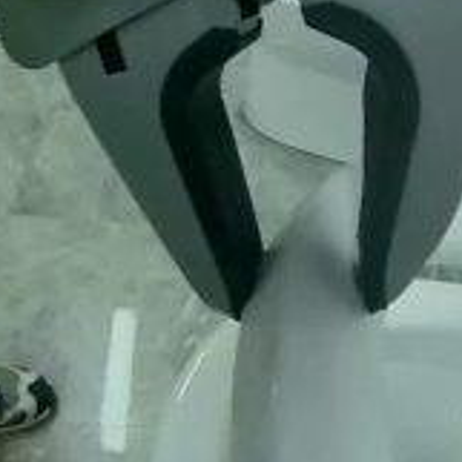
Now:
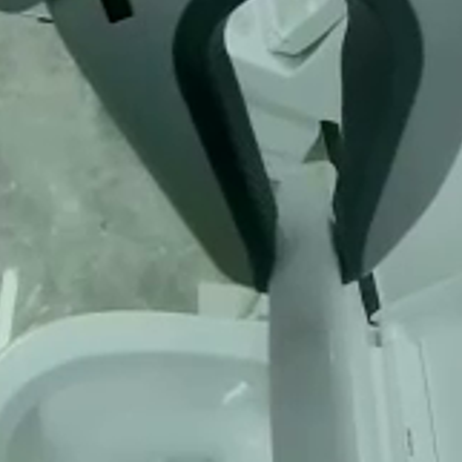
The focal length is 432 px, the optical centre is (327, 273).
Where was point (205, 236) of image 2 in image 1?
moved
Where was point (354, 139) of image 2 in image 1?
moved
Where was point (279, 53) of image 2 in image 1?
hidden
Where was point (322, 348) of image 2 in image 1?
moved
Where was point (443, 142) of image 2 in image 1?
moved
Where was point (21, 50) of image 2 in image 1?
hidden
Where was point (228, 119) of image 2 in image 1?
on the gripper
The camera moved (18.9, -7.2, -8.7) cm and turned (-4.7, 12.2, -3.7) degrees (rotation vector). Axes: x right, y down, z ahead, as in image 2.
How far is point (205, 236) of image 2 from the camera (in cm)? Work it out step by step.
In image 1: it moved, so can't triangulate
Estimated depth ≈ 12.3 cm
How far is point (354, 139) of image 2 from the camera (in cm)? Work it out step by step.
In image 1: it moved, so can't triangulate
Estimated depth ≈ 12.5 cm
